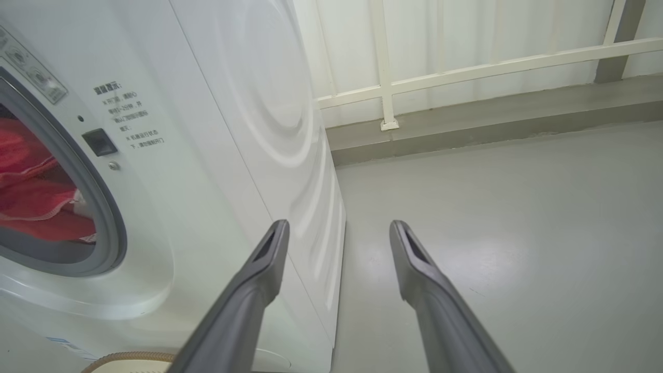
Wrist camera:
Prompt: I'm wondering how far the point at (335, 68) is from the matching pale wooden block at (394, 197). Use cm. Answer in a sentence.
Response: I can't spot any matching pale wooden block.

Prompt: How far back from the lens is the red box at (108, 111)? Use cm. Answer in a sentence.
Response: This photo doesn't show any red box.

Prompt: Let me check the distance from the washing machine at (232, 130) to the point at (595, 351). Use cm. Answer in a sentence.
Response: The real-world distance between the washing machine at (232, 130) and the point at (595, 351) is approximately 60.4cm.

Prompt: is the point at (195, 248) closer than 30cm to the camera
Response: yes

Prompt: What distance is the white railing at (389, 77) from the camera at? Use cm. Answer in a sentence.
Response: From the lens, the white railing at (389, 77) is about 90.2cm away.

Prompt: the depth at the point at (504, 220)? Use cm. Answer in a sentence.
Response: The range from the camera to the point at (504, 220) is 62.2cm.

